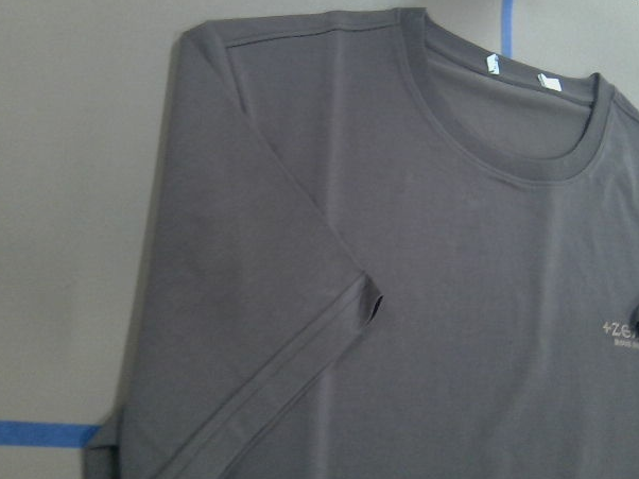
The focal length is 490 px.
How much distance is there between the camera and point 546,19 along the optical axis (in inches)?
15.87

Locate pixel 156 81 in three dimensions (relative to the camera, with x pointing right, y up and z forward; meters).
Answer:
(-0.090, 0.087, 0.273)

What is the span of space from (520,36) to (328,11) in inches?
6.53

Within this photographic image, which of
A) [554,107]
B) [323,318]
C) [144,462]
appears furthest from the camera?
[554,107]

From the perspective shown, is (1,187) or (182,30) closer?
(1,187)

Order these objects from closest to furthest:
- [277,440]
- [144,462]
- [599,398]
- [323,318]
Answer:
[144,462] < [277,440] < [323,318] < [599,398]

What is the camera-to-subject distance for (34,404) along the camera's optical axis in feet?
0.72

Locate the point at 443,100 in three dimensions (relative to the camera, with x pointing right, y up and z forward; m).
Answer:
(0.086, 0.097, 0.343)

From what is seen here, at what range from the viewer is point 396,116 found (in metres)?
0.33

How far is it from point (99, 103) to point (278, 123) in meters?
0.10

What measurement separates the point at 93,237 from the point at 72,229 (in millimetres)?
10

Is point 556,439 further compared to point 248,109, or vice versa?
point 556,439

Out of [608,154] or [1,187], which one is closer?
[1,187]

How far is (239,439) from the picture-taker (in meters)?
0.24

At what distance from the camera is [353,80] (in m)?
0.32

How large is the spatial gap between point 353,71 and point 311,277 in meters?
0.14

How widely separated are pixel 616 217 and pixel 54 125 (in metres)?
0.39

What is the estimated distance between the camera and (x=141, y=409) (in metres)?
0.23

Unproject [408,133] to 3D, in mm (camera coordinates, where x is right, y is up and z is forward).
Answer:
(59, 70, 326)

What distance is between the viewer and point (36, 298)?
0.23m

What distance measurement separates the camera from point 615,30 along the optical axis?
1.428ft

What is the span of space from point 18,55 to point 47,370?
0.513 feet

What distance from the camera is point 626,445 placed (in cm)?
33.4
